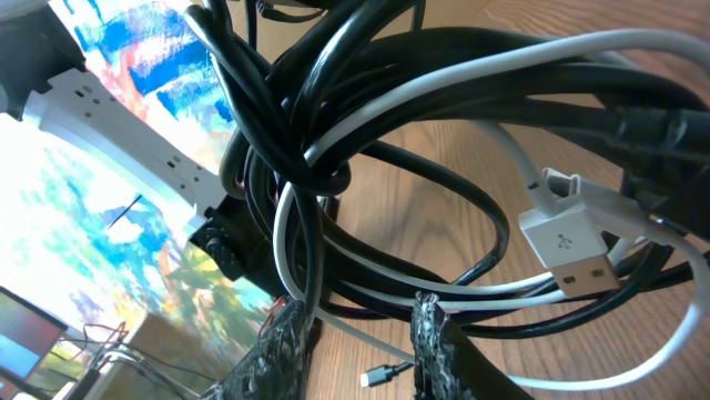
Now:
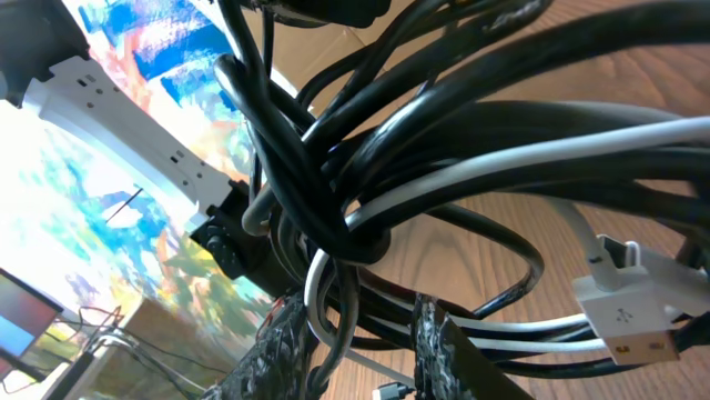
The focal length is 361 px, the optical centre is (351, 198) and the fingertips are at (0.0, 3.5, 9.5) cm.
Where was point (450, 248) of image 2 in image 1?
[443, 236]
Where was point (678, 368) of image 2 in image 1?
[624, 316]
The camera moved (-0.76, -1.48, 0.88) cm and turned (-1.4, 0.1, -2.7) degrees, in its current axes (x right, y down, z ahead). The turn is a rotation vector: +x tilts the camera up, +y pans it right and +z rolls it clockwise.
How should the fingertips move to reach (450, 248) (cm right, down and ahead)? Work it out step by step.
Match in image 1: (443, 236)
Lens distortion: small
With the camera's turn undone = (443, 236) rotated by (1.4, -0.1, 2.7) degrees = (440, 231)
Parallax in y = 231 - 248 = -17 px
Pixels from centre = 231 - 198 = 33 px
Depth = (focal length * move down - pixels from centre * move ahead) / parallax = (361 * (-1.48) - 33 * 0.88) / (-17) = (-534.28 - 29.04) / (-17) = -563.32 / (-17) = 33.1 cm
Right of the camera = (x - centre x) * depth / focal length = (450 - 351) * 33.1 / 361 = 9.1 cm
Down from the camera = (y - centre y) * depth / focal length = (248 - 198) * 33.1 / 361 = 4.6 cm
From the fingertips = (right, down, depth) - fingertips = (9.1, 4.6, 33.1) - (0.0, 3.5, 9.5) = (9.1, 1.1, 23.6) cm
Would the fingertips close on that exact spot? no
